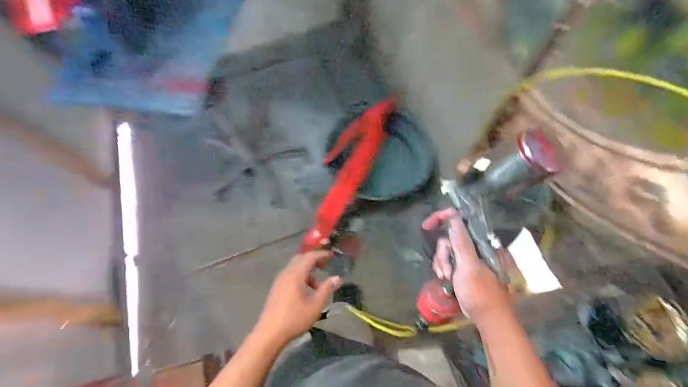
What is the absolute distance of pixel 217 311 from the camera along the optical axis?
1.97 metres

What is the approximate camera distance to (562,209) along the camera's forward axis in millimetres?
1018

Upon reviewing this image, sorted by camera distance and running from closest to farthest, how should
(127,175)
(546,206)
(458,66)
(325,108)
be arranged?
(546,206) → (458,66) → (325,108) → (127,175)

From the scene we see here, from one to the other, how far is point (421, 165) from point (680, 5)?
982mm

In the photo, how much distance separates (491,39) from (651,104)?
472mm

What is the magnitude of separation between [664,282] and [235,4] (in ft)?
5.61

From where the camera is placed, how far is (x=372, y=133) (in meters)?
1.53

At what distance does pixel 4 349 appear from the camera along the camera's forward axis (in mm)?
1348

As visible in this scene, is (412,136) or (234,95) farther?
(234,95)

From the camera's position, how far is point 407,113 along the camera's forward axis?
145.2 centimetres

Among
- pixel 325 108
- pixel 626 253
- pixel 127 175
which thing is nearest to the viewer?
pixel 626 253

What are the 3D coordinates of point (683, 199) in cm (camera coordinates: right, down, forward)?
(69.7, 1.1, 69.5)

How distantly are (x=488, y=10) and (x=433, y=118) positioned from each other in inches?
18.22

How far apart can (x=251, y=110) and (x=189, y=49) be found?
0.37 metres

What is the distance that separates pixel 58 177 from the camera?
1696 millimetres

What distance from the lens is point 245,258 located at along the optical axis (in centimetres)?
197.3

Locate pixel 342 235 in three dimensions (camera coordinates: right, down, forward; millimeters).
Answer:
(-7, 200, 1616)

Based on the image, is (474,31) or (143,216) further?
(143,216)

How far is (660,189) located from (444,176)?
75.1 centimetres

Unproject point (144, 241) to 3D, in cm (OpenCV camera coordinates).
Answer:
(-104.9, 25.4, 178.2)

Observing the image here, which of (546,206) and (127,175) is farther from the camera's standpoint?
(127,175)

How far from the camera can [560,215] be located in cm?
103.3

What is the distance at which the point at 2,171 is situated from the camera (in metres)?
1.50
